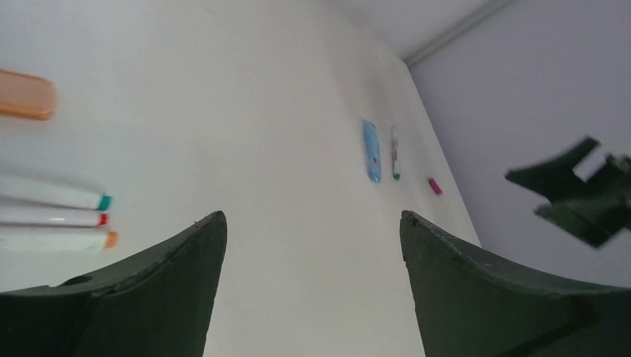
Quick one: fingertip distance to the white pen seen at 20,238 (cm)? Answer: 15.8 cm
